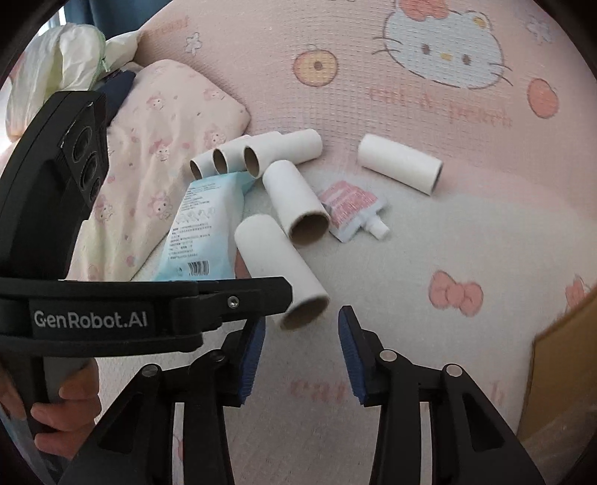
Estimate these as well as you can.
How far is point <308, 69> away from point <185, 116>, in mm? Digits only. 204
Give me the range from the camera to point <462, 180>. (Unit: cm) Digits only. 22.6
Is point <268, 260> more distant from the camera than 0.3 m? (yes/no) No.
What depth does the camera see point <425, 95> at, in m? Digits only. 0.216
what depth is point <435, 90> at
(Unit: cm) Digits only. 20.6
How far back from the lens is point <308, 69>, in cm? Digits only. 25.0
